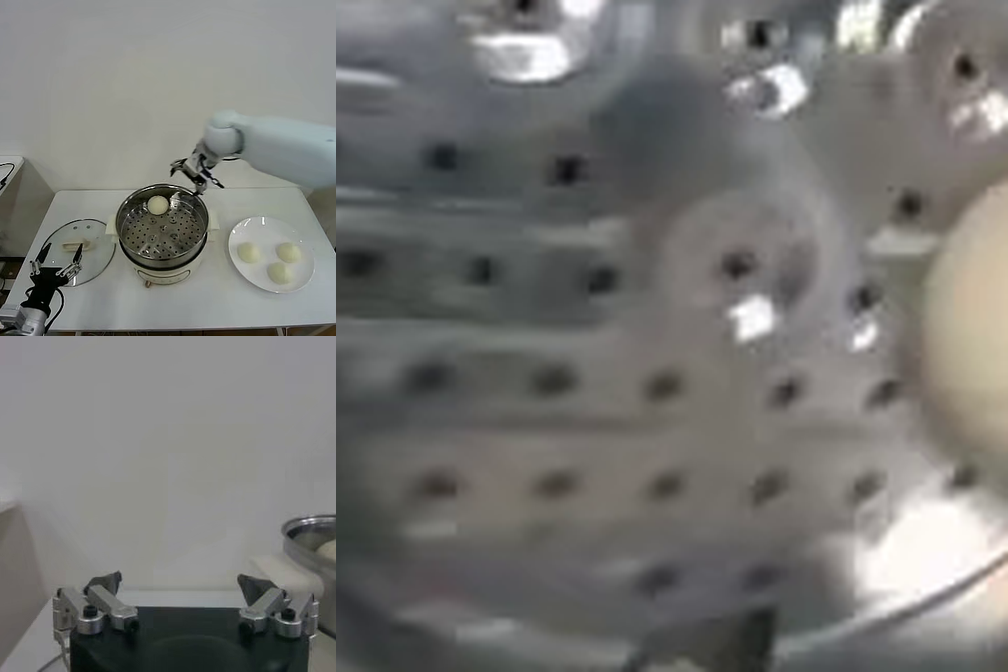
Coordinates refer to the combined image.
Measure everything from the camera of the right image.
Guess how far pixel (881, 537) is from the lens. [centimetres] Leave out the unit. 33.4
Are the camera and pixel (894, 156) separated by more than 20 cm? Yes
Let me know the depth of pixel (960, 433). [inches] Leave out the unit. 12.9
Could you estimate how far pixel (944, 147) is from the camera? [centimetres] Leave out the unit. 32.2
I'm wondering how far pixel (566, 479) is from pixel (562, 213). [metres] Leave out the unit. 0.059
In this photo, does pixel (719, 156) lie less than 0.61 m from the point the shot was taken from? Yes
